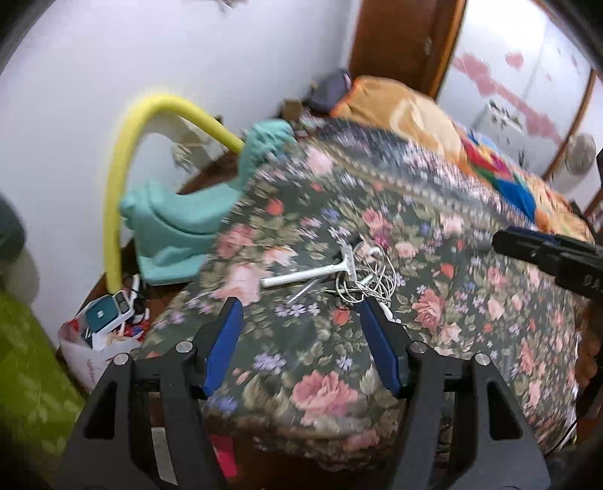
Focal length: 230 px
<question>Camera distance of the yellow foam tube at pixel (x=124, y=158) (cm)?</question>
<answer>50.9 centimetres</answer>
<question>Tell me the distance from the viewpoint to the point at (x=253, y=54). Report lengths in cm.</question>
<answer>84.9 centimetres</answer>
<question>what depth is the white T-shaped disposable razor at pixel (x=301, y=277) at
Report lengths in cm.</question>
<answer>23.8 centimetres</answer>
